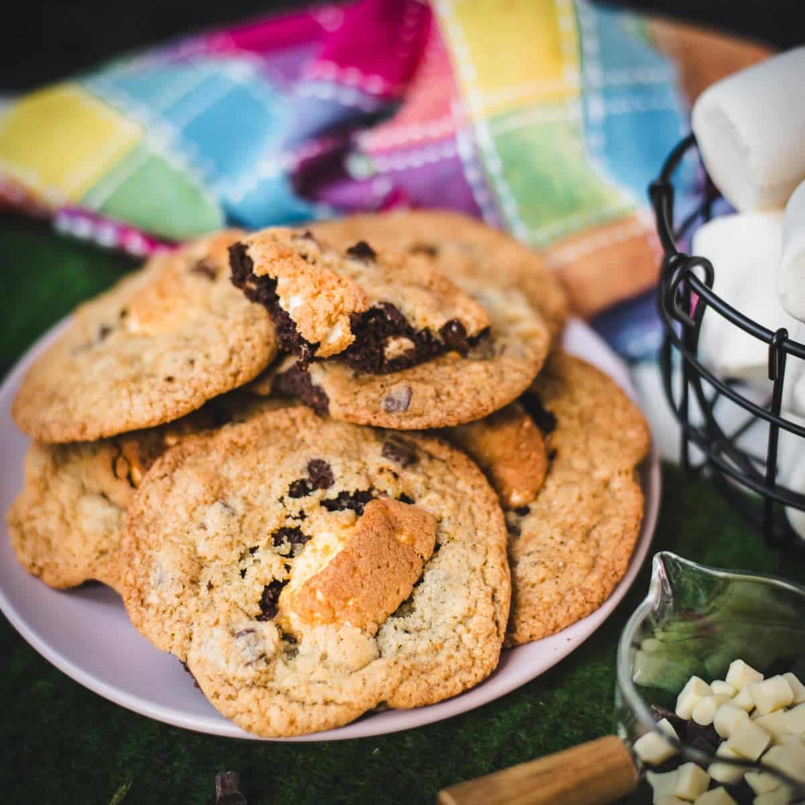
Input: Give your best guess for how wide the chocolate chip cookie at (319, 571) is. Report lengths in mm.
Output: 91 mm
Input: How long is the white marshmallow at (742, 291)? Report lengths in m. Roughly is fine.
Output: 0.04 m
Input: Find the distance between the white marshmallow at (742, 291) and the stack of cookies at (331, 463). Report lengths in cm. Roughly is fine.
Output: 11 cm
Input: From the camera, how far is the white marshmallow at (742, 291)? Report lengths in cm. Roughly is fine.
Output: 36 cm
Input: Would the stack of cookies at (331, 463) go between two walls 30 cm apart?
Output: Yes
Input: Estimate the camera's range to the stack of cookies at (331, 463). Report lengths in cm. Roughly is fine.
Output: 35 cm
